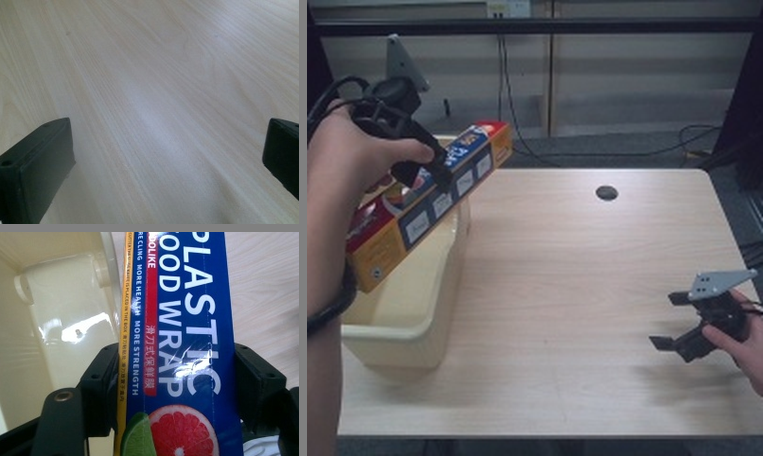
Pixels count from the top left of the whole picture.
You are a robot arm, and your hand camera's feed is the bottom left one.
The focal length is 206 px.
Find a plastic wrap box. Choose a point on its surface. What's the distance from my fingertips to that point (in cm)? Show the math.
Where the fingertips would meet: pixel (171, 358), depth ≈ 11.4 cm
Plastic wrap box: pixel (181, 348), depth ≈ 9.1 cm
Forward = object depth - fingertip depth = 9.1 - 11.4 = -2.3 cm
Right of the fingertips ≈ 0.2 cm
Down from the fingertips ≈ -0.6 cm
Straight-line distance = sqrt(forward^2 + right^2 + down^2) = sqrt((-2.3)^2 + 0.2^2 + (-0.6)^2) = 2.4 cm
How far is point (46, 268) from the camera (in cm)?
37.6
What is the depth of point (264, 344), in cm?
45.0
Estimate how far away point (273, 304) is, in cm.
45.7
